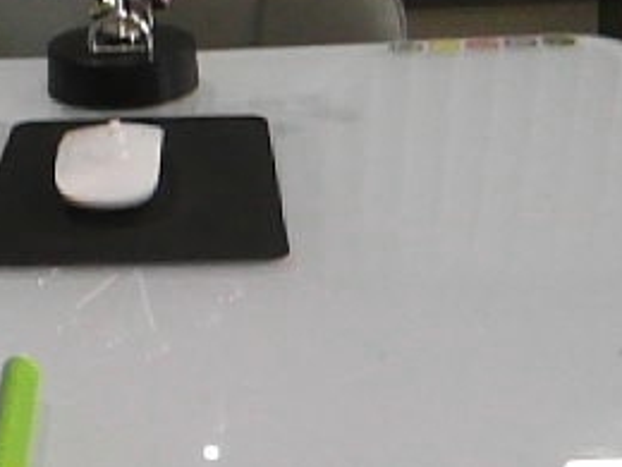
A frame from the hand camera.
**Let me check the distance from the point at (1,113) to the spot near (8,429). Measure in centimetres.**
~39.1cm

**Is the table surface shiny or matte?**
Shiny

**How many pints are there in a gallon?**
Eight

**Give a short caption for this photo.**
A white mouse on a black mat

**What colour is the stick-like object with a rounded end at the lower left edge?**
Bright green

**How long would a straight line from the point at (539,355) to the point at (283,322) be (centimetres)?**
Roughly 10.7cm in a straight line.

**Say how far the point at (228,413) is from the point at (582,350). Measure in centimetres.**
Best guess: 15.4cm.

